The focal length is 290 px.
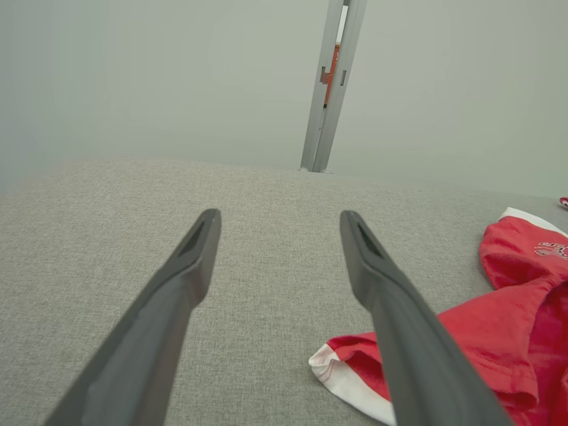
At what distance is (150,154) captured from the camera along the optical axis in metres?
0.739

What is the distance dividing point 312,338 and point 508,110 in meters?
0.885

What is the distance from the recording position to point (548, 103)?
0.770 meters

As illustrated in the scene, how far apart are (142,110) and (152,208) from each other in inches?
18.95

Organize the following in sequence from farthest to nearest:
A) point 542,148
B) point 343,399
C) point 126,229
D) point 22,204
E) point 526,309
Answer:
point 542,148 > point 22,204 > point 126,229 > point 526,309 > point 343,399

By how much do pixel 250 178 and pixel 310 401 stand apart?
0.968 ft

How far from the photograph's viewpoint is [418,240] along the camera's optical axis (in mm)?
334

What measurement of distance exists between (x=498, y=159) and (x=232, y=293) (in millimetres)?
937

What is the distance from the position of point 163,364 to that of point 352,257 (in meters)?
0.058

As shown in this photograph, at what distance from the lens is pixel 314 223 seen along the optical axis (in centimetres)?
33.4

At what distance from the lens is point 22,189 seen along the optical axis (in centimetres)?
33.9

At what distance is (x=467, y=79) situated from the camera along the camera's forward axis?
2.351 feet

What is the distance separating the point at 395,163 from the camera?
2.720 ft

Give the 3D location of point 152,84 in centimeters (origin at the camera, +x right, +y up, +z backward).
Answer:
(-30.8, 30.4, -65.1)

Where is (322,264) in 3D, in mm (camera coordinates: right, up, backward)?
(36, -49, -279)

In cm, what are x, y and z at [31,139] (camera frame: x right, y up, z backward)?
(-64.6, 18.9, -68.5)

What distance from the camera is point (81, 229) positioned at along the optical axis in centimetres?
27.9

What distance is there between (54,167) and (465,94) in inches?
35.70

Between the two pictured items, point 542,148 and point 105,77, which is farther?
point 542,148

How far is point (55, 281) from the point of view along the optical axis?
22.4 centimetres

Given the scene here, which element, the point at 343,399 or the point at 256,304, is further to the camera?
the point at 256,304

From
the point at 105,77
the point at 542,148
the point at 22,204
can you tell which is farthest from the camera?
the point at 542,148

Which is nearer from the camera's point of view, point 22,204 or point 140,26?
point 22,204
